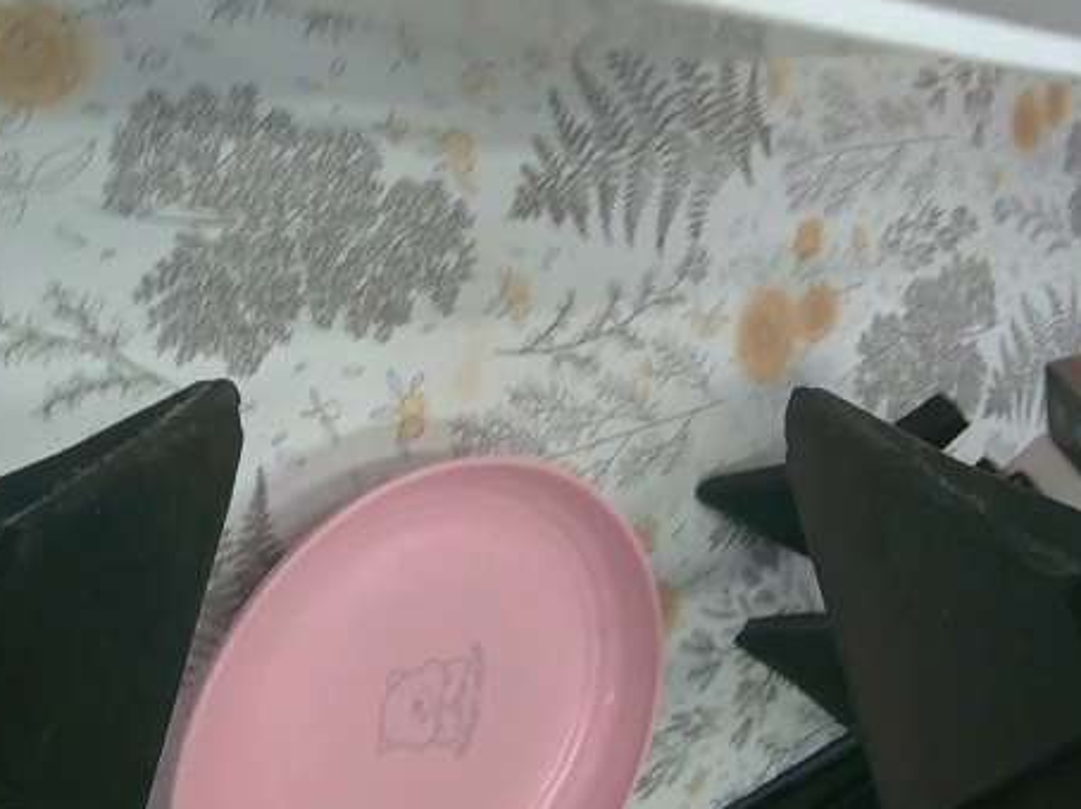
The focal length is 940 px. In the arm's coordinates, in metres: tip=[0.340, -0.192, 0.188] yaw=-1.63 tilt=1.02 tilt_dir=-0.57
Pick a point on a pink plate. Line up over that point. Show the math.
Pink plate: at (434, 688)
Going straight down, the gripper lands at: (165, 335)
Offset right in the picture ≈ 0.095 m
Offset up in the picture ≈ -0.136 m
Picture right, in the arm's axes = (cos(yaw), sin(yaw)) = (cos(-1.63), sin(-1.63)) = (-0.059, -0.998)
Picture up, in the arm's axes = (-sin(yaw), cos(yaw)) = (0.998, -0.059)
Move = offset right × picture right + offset up × picture up = 0.095 × (-0.059, -0.998) + (-0.136) × (0.998, -0.059) = (-0.141, -0.087) m
Target = tip + move = (0.340, -0.192) + (-0.141, -0.087) = (0.199, -0.279) m
Length of the move = √((-0.141)² + (-0.087)²) = 0.166 m
Already lined up (within 0.02 m)? 0.166 ≥ 0.02, so no
